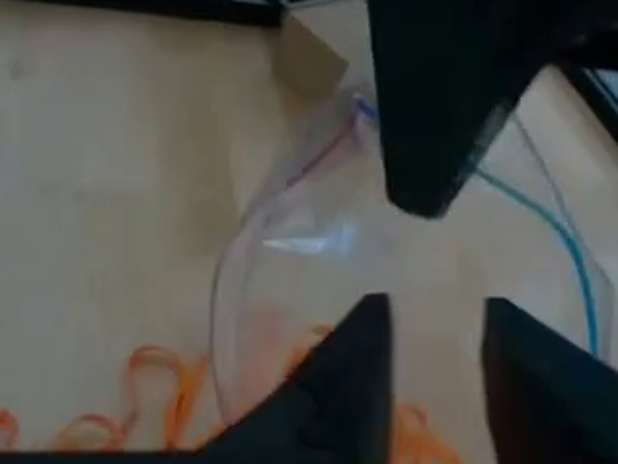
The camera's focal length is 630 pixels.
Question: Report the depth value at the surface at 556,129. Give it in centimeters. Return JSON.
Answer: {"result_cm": 52.4}

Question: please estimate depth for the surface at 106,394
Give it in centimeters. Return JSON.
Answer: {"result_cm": 28.4}

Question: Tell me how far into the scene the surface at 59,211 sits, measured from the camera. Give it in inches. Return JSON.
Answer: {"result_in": 13.7}

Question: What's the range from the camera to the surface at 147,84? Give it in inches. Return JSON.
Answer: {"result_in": 17.2}

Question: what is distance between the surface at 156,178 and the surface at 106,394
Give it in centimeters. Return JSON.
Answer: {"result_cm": 13.9}

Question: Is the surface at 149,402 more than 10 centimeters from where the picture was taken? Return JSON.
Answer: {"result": true}

